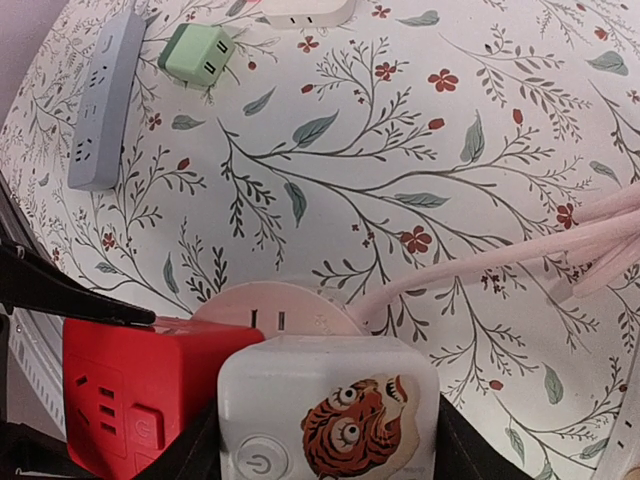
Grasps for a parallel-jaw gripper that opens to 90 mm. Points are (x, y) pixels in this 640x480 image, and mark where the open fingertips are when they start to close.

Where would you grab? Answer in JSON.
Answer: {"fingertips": [[172, 108], [242, 17]]}

